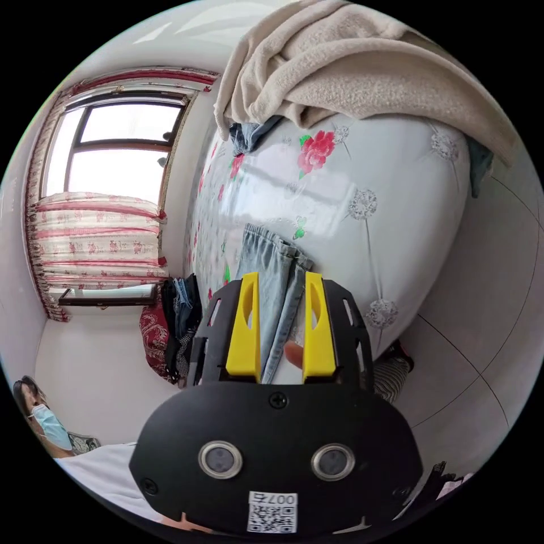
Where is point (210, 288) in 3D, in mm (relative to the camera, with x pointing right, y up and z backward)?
(-283, -40, -664)

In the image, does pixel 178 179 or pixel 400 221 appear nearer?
pixel 400 221

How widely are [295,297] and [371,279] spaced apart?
0.095 metres

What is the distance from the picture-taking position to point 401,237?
0.106 metres

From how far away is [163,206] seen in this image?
128.2cm

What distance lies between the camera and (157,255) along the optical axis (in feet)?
4.954

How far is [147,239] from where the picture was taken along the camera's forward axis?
139.9 centimetres

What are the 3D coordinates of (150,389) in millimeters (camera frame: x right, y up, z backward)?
(-1290, -1136, -1106)

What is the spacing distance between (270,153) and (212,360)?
1.202ft

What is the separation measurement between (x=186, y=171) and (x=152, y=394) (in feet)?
7.452

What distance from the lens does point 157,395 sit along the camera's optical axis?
109.3 centimetres

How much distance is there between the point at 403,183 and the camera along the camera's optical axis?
9.6 cm

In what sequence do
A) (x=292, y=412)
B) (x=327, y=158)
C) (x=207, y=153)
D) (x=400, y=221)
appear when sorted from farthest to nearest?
1. (x=207, y=153)
2. (x=327, y=158)
3. (x=400, y=221)
4. (x=292, y=412)

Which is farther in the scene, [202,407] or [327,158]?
[327,158]

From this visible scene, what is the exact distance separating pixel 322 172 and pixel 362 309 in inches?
6.69

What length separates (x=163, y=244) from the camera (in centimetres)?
148.2

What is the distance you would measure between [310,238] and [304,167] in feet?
0.369

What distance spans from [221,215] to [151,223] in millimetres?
1455

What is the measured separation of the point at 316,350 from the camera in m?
0.066

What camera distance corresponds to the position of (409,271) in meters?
0.106

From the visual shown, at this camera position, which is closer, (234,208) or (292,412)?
(292,412)

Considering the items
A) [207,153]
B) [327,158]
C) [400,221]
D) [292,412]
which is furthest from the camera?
[207,153]

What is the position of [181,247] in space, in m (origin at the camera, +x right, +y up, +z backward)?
(-1.087, 0.358, -1.641)
